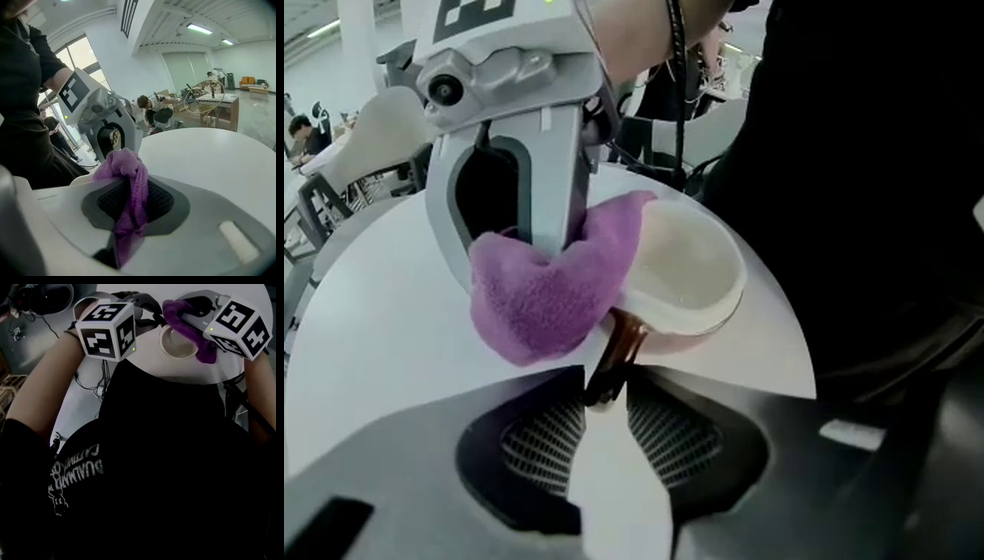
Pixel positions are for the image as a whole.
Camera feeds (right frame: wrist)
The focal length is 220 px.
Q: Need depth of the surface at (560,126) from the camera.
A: Approximately 10.0 cm.
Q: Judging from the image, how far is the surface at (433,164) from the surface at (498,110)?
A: About 6.0 cm apart.
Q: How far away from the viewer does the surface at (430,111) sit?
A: It's roughly 8.4 cm from the lens.
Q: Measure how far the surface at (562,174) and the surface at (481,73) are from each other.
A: Just about 8.5 cm.
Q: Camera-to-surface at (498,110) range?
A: 9.5 cm from the camera.
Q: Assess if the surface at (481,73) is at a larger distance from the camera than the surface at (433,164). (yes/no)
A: no
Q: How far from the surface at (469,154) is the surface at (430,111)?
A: My estimate is 4.6 cm.
